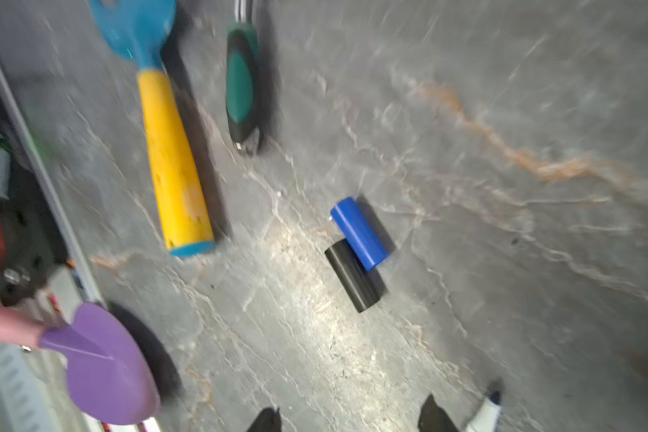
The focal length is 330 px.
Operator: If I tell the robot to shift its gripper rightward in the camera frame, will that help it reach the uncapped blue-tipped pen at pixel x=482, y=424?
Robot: Yes.
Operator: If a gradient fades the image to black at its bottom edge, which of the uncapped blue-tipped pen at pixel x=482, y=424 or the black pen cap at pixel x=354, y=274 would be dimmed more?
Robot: The uncapped blue-tipped pen.
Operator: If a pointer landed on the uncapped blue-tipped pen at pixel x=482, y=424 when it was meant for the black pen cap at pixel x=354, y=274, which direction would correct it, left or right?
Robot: Left.
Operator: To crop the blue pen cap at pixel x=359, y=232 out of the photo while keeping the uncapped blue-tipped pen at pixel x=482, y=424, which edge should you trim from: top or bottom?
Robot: Top.
